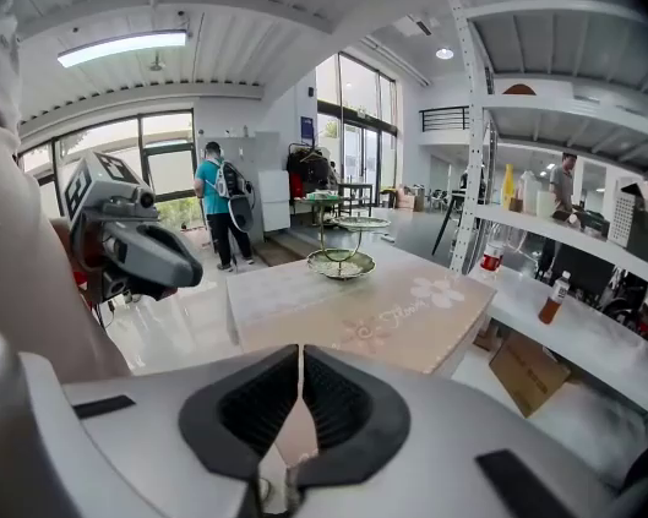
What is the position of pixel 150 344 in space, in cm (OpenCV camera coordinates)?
(-138.6, 70.8, 104.8)

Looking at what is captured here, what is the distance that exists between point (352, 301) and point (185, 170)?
3.61 meters

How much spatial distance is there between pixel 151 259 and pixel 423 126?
8104 millimetres

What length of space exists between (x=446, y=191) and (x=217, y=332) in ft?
23.28

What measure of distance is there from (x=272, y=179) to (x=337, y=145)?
229.2cm

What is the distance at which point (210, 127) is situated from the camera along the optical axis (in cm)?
228.9

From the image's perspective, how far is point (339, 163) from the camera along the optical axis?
14.267ft

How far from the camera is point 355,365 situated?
8.4 centimetres

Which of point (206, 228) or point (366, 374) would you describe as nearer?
point (366, 374)

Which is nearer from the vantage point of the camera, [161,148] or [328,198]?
[328,198]

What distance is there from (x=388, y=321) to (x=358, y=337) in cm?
9.8

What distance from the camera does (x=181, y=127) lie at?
2258mm

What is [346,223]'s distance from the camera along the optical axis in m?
0.64

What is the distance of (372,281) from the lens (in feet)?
2.06

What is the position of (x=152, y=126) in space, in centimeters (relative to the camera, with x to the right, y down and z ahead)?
(-282.6, -226.2, 194.1)

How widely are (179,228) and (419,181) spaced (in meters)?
7.20

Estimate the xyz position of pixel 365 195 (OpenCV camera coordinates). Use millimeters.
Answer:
(1035, -1555, 4397)

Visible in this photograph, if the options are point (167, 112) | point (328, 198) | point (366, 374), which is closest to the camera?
point (366, 374)

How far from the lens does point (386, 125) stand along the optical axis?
15.951ft

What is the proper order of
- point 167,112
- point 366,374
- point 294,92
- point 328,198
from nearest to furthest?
1. point 366,374
2. point 328,198
3. point 167,112
4. point 294,92

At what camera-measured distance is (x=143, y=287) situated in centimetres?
14.6

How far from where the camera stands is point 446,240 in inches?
106.13
